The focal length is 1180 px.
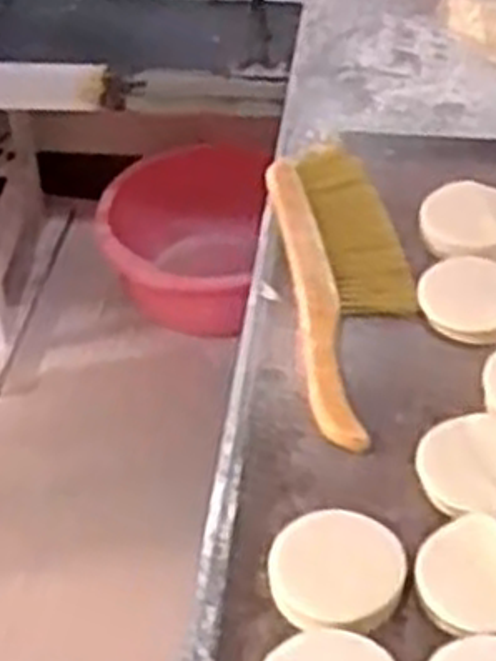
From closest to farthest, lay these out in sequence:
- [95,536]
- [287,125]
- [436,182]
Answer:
[436,182] → [287,125] → [95,536]

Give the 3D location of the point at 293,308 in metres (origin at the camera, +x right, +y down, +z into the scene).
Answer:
(0.039, -0.018, 0.985)

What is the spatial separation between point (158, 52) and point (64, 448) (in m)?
0.66

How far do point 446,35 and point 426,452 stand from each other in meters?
0.63

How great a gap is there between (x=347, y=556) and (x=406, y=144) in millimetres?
497

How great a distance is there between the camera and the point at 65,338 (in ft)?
7.30

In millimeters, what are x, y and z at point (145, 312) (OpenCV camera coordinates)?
(-180, -34, 2125)

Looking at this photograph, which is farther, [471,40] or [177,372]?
[177,372]

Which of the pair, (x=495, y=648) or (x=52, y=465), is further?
(x=52, y=465)

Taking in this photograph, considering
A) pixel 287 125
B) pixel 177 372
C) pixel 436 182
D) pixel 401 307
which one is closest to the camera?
pixel 401 307

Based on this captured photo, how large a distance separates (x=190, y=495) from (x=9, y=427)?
15.50 inches

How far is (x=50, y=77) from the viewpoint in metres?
1.71

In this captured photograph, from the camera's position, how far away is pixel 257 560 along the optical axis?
826mm

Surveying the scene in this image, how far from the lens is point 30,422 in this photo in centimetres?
202.9

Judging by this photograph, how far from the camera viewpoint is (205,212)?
229.5 centimetres

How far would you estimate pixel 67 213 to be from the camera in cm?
240.5

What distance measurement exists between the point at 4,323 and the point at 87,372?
0.20m

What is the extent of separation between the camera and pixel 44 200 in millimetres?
2413

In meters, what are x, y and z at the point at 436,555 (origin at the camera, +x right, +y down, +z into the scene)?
(0.128, 0.152, 0.805)

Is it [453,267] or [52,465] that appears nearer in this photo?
[453,267]

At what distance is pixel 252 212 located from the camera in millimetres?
2256

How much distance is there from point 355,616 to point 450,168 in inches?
19.40

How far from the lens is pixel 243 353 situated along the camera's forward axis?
972mm
